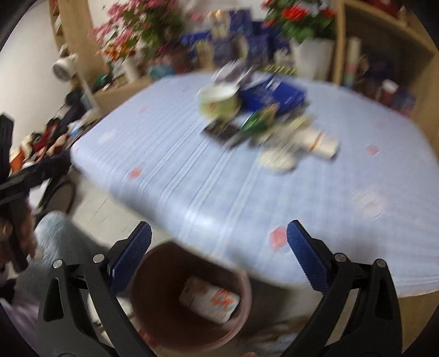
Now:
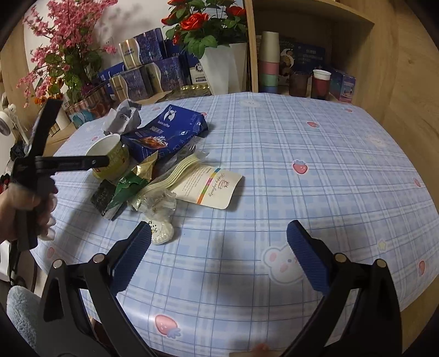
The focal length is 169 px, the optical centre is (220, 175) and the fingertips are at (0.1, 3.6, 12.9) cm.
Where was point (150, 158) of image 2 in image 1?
[272, 109]
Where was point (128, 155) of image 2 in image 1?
[241, 104]
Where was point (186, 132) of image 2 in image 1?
[292, 99]
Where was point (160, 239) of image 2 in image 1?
[282, 168]
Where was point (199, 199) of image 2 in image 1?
[313, 146]
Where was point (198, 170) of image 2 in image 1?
[308, 128]
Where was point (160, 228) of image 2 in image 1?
[284, 160]
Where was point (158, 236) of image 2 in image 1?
[282, 166]
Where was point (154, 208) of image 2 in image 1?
[282, 145]
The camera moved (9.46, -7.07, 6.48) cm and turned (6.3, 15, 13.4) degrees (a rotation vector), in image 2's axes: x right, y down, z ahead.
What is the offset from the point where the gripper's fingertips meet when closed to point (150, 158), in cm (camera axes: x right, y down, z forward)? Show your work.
In image 1: (272, 109)
Lens distortion: too large to triangulate
Depth ≈ 23.8 cm
Right of the camera ≈ -10.5 cm
Down from the camera ≈ -2.6 cm
Offset = (right, down, depth) − fingertips = (-10.5, -2.6, 23.8) − (0.1, 3.6, 12.9) = (-10.6, -6.2, 10.9) cm
Between the fingers? no
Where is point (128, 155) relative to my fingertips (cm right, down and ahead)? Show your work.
In image 1: (241, 104)
Lens distortion: too large to triangulate
Depth ≈ 29.1 cm
Right of the camera ≈ -17.7 cm
Down from the camera ≈ -3.9 cm
Offset = (right, down, depth) − fingertips = (-17.7, -3.9, 29.1) − (0.1, 3.6, 12.9) = (-17.8, -7.5, 16.2) cm
Between the fingers? no
